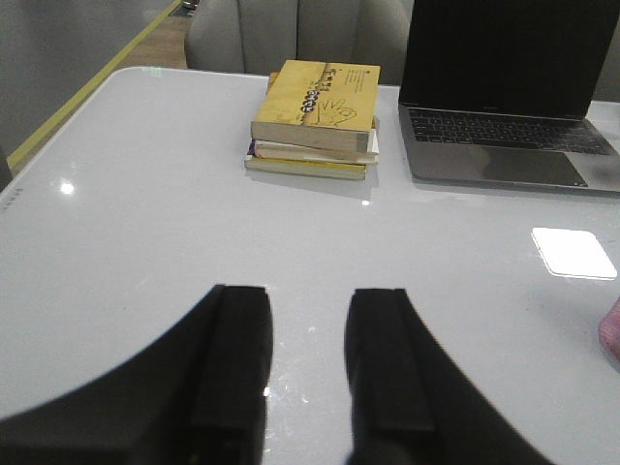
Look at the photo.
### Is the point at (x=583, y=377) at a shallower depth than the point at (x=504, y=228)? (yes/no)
Yes.

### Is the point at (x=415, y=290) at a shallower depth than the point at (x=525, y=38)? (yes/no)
Yes.

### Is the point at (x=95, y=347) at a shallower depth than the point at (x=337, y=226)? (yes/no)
Yes.

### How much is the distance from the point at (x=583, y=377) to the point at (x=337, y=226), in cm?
Roughly 26.6 centimeters.

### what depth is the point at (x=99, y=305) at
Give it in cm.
Roughly 42.2 centimeters.

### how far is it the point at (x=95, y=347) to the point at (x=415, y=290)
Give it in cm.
Roughly 28.7 centimeters.

